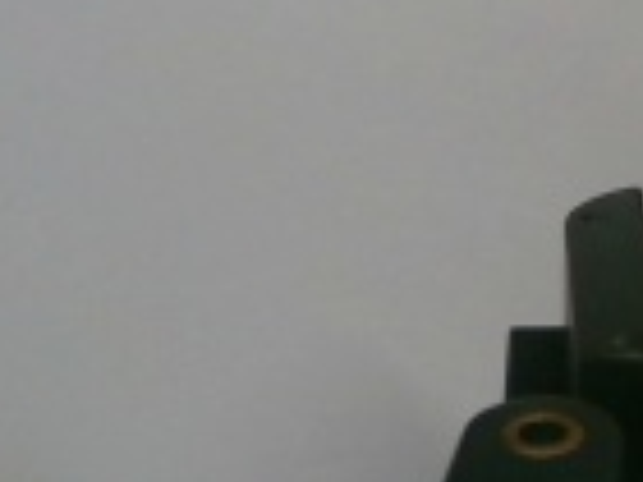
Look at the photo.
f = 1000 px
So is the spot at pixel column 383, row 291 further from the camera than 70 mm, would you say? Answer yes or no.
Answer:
Yes.
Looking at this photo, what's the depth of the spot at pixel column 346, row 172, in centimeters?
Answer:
19.5
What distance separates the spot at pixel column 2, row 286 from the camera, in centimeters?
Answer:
20.1
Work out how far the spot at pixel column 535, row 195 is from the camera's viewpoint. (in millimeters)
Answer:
183
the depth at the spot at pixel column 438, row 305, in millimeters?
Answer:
178
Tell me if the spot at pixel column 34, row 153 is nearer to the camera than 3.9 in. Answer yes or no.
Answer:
No.
